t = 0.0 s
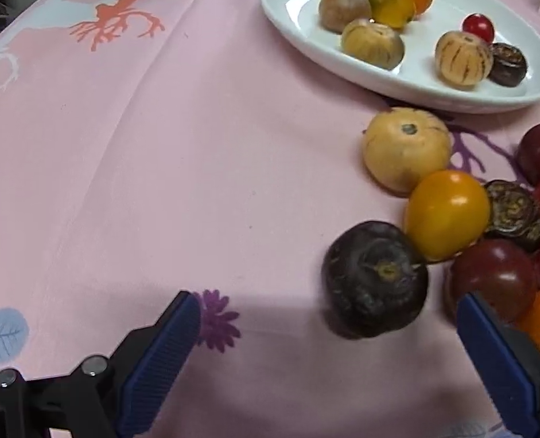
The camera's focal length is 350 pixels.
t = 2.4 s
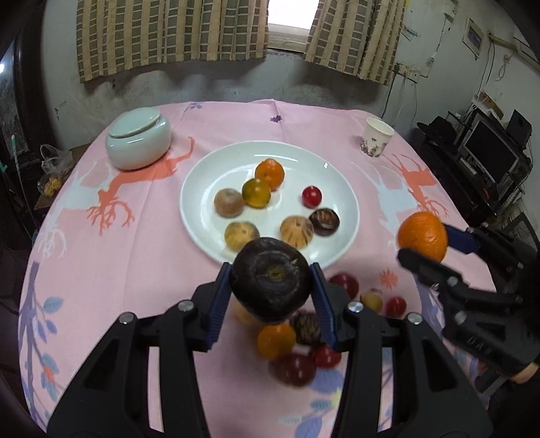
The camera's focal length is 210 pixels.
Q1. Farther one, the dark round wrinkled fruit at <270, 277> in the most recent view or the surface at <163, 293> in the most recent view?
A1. The surface at <163, 293> in the most recent view.

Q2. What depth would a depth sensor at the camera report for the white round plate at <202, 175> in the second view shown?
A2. 30.6 centimeters.

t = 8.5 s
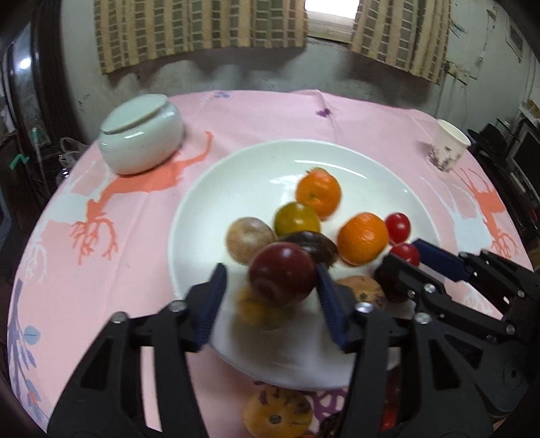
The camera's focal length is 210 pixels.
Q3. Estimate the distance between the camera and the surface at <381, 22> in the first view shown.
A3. 23.7 centimeters.

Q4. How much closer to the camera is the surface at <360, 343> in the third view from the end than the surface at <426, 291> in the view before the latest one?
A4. 10.7 centimeters.

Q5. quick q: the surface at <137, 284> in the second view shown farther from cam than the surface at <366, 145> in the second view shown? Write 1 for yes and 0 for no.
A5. 0

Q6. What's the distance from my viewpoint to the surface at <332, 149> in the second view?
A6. 42.9 centimeters.

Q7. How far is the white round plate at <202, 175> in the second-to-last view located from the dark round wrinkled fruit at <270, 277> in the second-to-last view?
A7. 24.7 centimeters.

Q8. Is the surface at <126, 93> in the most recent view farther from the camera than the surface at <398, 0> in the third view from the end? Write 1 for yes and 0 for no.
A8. 1

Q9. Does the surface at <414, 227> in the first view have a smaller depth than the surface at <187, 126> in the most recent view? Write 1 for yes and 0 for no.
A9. 1

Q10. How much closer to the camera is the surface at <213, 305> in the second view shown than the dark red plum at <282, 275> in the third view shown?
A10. 2.2 centimeters.

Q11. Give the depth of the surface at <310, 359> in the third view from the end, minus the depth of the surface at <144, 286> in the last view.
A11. -2.3 centimeters.

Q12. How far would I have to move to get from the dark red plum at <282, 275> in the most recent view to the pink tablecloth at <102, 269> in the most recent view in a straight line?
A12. 19.3 centimeters.

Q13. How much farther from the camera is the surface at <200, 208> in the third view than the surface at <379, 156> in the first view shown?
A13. 3.4 centimeters.

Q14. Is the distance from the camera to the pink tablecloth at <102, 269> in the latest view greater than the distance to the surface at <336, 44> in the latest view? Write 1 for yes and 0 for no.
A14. 0

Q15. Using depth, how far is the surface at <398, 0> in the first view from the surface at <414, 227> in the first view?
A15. 19.8 centimeters.

